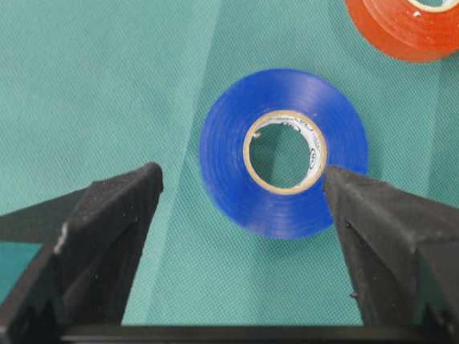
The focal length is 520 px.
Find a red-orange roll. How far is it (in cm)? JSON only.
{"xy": [414, 31], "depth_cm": 24.2}
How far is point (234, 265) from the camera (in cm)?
23.5
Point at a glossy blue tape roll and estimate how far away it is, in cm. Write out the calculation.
Position in the image: (294, 99)
Opposite edges: (235, 221), (326, 82)
Apparent size = sqrt((326 - 235)^2 + (221 - 82)^2) = 166 px
Physical size ≈ 7.4 cm
Distance = focal length * physical size / apparent size = 520 * 7.4 / 166 = 23.2 cm
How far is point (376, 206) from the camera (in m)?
0.111
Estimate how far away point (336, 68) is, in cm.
25.4
